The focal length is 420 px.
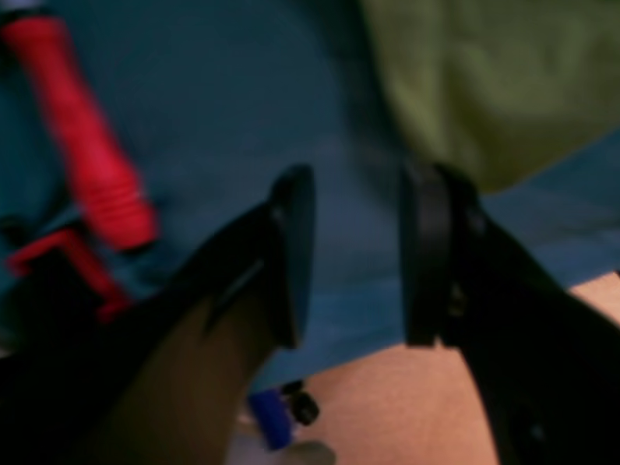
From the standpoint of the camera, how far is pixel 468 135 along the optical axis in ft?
0.469

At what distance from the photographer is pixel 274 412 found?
0.258 meters

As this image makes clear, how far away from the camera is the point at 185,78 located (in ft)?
0.522

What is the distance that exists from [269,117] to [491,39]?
3.23 inches

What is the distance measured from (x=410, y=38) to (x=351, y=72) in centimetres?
2.3

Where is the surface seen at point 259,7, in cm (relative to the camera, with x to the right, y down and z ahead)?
(-1.6, -7.6, 14.7)

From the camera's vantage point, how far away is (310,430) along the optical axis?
3.851ft

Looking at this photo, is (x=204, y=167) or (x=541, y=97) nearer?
(x=541, y=97)

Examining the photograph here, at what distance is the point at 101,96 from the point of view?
0.167 meters

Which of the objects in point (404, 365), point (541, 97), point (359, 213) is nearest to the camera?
point (541, 97)

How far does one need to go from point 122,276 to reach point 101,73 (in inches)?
3.10

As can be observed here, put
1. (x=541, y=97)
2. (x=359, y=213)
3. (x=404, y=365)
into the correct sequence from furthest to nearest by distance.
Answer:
(x=404, y=365)
(x=359, y=213)
(x=541, y=97)

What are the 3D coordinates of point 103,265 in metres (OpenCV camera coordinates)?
(-0.083, 0.014, 0.186)

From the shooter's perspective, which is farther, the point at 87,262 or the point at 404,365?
the point at 404,365

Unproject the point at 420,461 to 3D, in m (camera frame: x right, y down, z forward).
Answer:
(0.310, 0.644, 1.149)

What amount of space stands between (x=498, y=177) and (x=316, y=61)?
0.076 meters

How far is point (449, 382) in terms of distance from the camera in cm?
105.3

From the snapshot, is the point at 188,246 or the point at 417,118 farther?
the point at 188,246

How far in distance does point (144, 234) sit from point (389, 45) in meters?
0.111

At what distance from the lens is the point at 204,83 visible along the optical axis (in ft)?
0.520

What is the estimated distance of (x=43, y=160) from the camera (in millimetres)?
177

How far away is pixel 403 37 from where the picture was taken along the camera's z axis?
0.138m

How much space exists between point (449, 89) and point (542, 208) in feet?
0.193
